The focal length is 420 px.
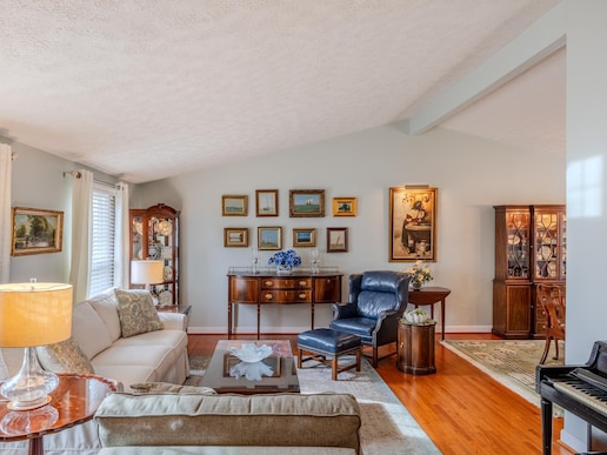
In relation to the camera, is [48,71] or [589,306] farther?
[589,306]

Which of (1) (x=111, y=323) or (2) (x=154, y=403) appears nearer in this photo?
(2) (x=154, y=403)

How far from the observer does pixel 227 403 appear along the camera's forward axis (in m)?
1.47

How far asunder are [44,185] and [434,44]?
11.3 feet

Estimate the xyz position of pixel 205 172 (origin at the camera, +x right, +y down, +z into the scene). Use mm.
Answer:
(-1430, -800, 6040)

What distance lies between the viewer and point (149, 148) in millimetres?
4176

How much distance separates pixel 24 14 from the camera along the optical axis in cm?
161

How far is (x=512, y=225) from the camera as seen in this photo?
19.9 feet

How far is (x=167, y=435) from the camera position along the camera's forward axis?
4.59 ft

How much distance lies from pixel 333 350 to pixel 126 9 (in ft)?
11.1

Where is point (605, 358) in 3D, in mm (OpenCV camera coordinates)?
(1588, 691, 2328)

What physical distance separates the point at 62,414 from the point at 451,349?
15.5 feet

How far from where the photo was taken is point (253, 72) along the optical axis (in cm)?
295

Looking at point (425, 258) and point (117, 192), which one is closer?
point (117, 192)

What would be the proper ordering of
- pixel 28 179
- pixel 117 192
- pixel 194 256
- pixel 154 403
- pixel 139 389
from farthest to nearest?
pixel 194 256 > pixel 117 192 > pixel 28 179 > pixel 139 389 > pixel 154 403

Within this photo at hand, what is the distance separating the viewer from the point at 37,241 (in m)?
3.34

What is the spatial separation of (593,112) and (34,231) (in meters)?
4.15

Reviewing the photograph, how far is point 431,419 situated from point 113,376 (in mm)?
2456

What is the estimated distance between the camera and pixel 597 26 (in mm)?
2795

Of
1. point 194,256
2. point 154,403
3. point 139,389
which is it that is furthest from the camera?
point 194,256

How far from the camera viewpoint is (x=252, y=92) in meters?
3.37

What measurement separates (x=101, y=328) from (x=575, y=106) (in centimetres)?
396

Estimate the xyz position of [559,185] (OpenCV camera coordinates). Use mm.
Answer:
(3717, -615, 6423)
